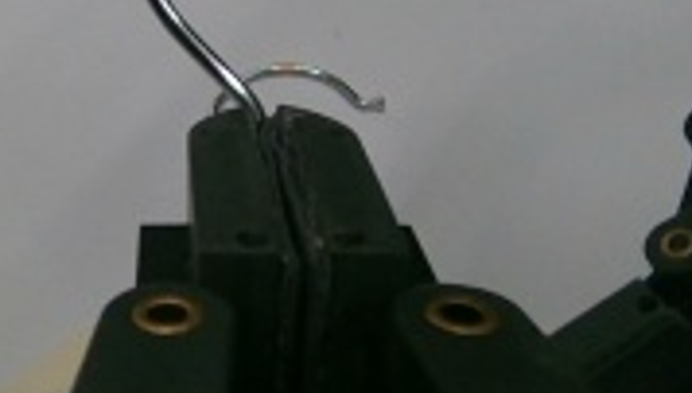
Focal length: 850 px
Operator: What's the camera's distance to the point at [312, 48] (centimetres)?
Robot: 27.1 cm.
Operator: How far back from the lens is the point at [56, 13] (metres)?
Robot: 0.270 m, roughly.
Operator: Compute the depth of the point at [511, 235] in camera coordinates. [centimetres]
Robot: Roughly 23.7 cm.
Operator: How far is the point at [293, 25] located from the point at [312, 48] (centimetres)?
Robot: Around 1.2 cm, point to point.
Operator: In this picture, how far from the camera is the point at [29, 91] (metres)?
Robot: The depth is 0.248 m.
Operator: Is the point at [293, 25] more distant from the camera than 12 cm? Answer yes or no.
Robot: Yes
